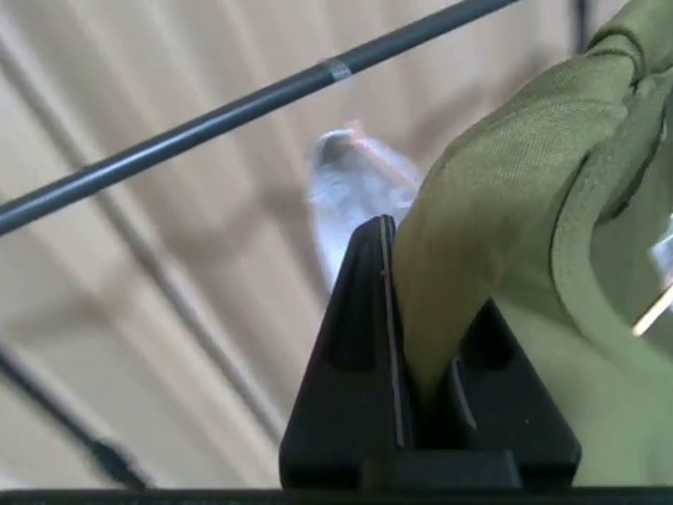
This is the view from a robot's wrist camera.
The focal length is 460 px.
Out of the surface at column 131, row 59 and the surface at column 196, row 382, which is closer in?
The surface at column 131, row 59

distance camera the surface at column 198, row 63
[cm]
51.1 cm

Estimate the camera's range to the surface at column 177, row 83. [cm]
51.1 cm

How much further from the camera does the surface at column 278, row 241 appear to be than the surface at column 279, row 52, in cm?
23.7 cm

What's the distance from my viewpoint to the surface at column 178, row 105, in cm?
52.2 cm

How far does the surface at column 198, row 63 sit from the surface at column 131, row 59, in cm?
6.7 cm

